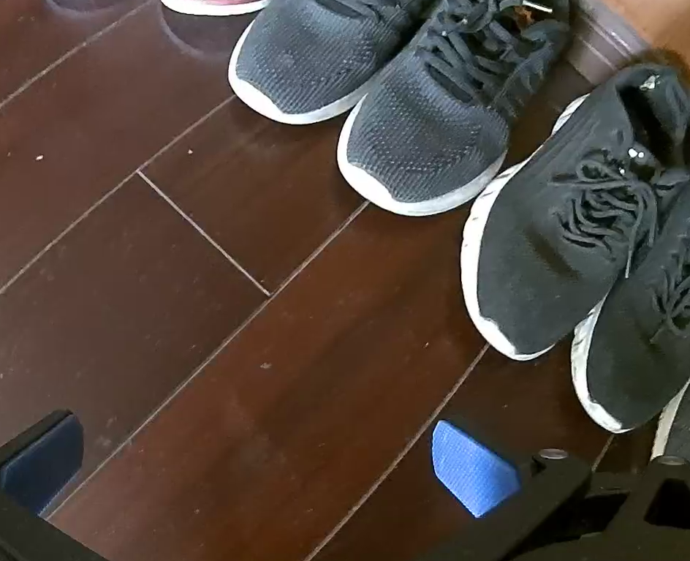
pixel column 577, row 26/pixel column 584, row 323 closer to camera: Pixel column 584, row 323
pixel column 511, row 297 vs pixel column 133, row 17 farther: Pixel column 133, row 17
pixel column 514, row 188 observed depth: 34.6 cm
pixel column 596, row 174 camera range: 33.1 cm
camera depth of pixel column 133, row 20: 37.9 cm
3D dist pixel column 577, row 26 to pixel column 133, row 20: 37.3 cm
